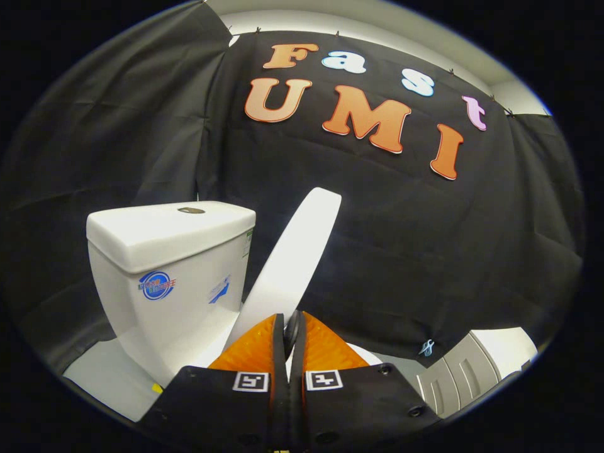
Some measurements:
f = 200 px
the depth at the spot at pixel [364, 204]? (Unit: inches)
approximately 39.2 inches
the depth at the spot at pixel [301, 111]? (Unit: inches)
approximately 37.8 inches
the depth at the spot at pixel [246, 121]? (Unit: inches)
approximately 41.6 inches
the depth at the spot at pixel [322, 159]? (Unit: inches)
approximately 39.3 inches
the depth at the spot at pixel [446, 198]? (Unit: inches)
approximately 34.3 inches
